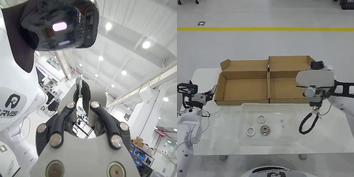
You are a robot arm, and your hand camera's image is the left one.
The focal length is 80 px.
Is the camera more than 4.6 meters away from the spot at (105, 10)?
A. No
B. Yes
A.
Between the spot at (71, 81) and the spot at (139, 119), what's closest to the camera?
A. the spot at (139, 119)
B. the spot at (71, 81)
A.
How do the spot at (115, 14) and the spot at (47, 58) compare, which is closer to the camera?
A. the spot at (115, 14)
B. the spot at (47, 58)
A.
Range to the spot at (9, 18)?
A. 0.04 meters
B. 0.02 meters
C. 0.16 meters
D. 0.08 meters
C.
